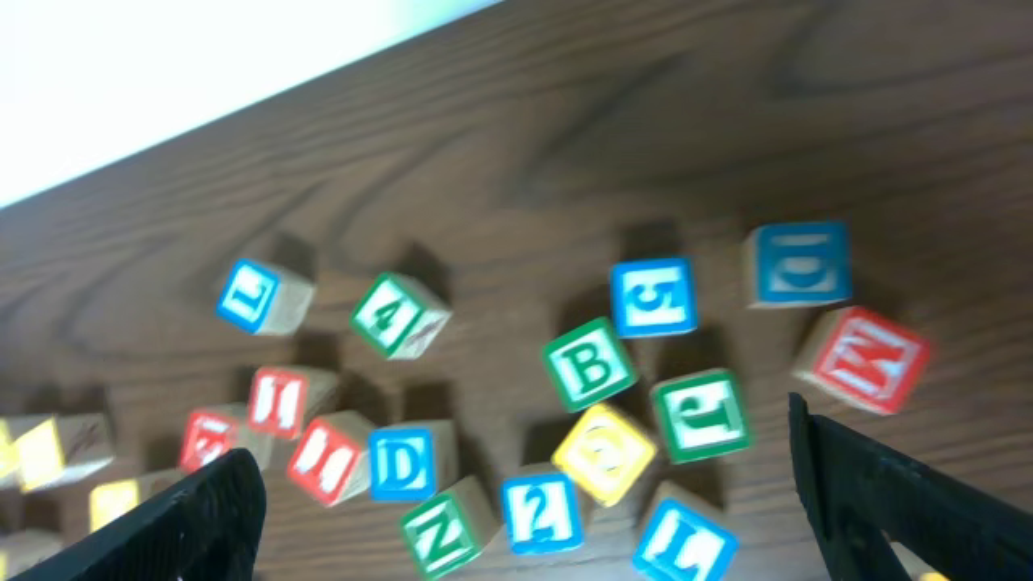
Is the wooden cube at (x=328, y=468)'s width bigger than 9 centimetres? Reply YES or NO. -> NO.
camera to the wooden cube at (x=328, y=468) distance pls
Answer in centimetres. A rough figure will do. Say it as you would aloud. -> Twenty-four centimetres.
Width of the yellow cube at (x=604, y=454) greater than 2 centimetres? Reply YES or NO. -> YES.
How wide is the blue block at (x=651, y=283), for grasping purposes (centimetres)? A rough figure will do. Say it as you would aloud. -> Three centimetres.
